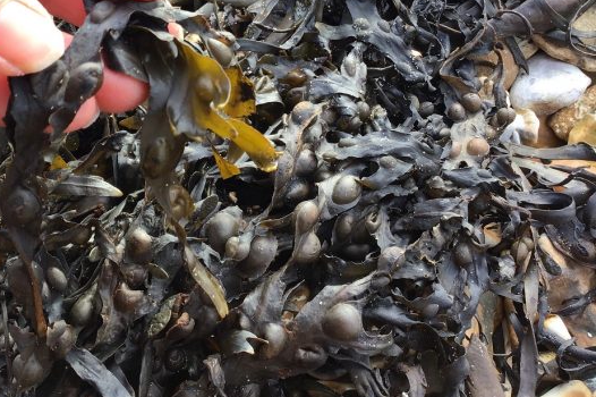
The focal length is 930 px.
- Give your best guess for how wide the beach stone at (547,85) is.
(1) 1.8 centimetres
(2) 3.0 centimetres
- (2) 3.0 centimetres
